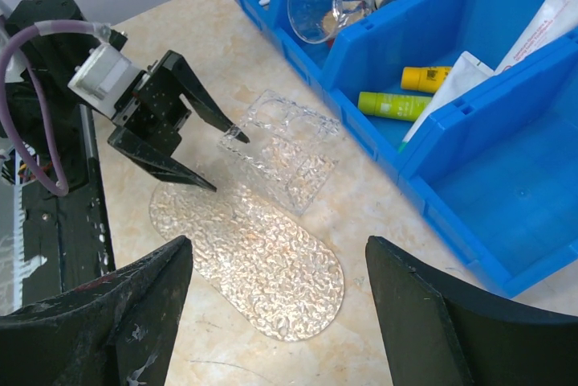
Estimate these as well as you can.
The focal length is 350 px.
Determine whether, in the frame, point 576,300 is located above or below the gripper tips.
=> Below.
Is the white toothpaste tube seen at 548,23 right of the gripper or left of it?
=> Right.
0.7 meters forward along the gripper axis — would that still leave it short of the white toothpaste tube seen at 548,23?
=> No.
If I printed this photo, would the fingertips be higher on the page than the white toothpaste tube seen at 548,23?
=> No.
